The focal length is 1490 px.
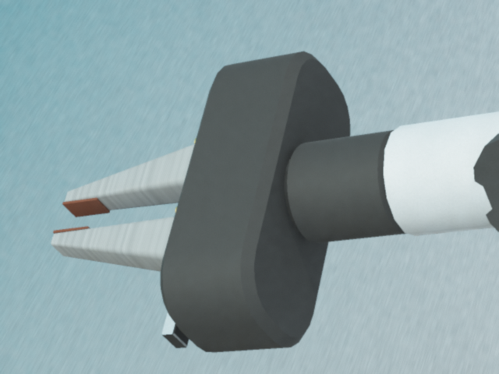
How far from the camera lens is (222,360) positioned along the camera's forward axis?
2113mm

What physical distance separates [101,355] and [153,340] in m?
0.078

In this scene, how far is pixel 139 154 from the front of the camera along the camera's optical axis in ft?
7.911

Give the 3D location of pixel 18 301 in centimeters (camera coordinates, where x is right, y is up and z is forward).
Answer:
(-33.9, -16.9, 218.5)

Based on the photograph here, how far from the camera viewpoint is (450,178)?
0.544 m

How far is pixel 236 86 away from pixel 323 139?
0.042 m

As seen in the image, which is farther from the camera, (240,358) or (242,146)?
(240,358)

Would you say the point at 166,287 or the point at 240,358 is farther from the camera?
the point at 240,358

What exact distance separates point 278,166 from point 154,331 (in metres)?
1.589

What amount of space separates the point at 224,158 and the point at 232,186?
0.016 metres

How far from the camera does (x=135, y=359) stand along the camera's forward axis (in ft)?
6.929

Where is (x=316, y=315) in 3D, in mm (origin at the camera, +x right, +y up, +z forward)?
(98, -187, 2175)

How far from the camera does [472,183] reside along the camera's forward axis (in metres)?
0.540

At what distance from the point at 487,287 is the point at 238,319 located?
1697 mm

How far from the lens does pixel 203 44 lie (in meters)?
2.612

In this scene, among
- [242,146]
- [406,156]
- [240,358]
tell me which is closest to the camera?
[406,156]

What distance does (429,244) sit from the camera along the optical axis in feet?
7.476

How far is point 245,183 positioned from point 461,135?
8.7cm

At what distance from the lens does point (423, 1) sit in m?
2.709

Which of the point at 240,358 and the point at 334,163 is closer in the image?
the point at 334,163

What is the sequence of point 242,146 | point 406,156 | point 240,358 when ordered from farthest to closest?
point 240,358, point 242,146, point 406,156

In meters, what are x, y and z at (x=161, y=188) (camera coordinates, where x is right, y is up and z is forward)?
(-0.037, -0.001, 0.634)

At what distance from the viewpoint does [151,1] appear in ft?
8.852
